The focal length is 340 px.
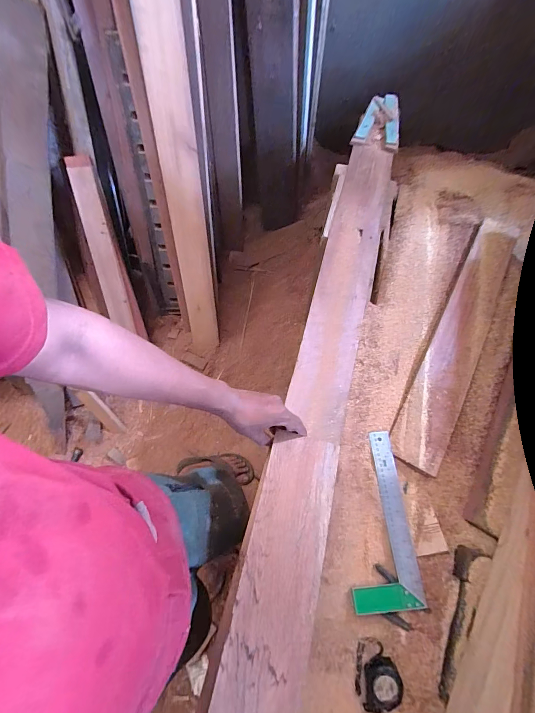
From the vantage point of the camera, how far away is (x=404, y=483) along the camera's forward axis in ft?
2.330

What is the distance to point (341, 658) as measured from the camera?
22.85 inches

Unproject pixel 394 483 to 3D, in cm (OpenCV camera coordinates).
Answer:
(25.7, 25.7, 68.3)

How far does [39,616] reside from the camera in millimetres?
190

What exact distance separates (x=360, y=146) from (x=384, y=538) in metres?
1.201

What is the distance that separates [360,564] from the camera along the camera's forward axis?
62.6 centimetres

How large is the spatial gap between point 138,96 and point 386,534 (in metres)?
1.297

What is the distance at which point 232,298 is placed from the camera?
1.659 m

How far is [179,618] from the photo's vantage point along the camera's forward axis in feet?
1.317

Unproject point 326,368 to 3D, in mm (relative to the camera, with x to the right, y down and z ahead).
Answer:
(132, 26, 754)

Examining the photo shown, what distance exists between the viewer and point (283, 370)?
1531 millimetres

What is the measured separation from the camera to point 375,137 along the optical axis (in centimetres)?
118.3

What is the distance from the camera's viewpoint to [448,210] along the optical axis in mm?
1162

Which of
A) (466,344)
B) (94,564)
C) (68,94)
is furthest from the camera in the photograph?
(68,94)

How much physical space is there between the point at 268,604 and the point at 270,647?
4.7 cm

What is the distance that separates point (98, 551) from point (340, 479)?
1.620 ft

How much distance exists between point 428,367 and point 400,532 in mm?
373

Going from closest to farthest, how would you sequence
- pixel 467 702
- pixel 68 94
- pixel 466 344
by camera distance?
pixel 467 702, pixel 466 344, pixel 68 94

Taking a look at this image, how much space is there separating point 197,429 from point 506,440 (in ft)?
3.530

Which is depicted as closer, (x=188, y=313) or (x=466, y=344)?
(x=466, y=344)

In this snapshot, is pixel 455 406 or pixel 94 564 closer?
pixel 94 564

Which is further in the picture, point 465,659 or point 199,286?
point 199,286

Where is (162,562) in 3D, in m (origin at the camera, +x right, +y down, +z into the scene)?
(-0.111, 0.217, 0.356)
